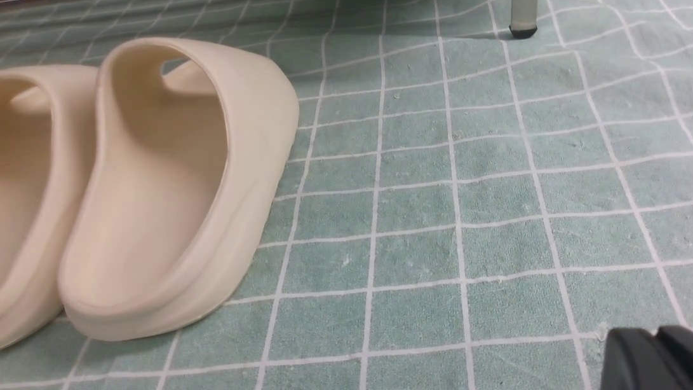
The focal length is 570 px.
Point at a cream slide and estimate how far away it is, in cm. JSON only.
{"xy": [195, 124], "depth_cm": 37.7}
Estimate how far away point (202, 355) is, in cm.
28.3
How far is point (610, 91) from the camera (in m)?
0.386
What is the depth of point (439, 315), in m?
0.280
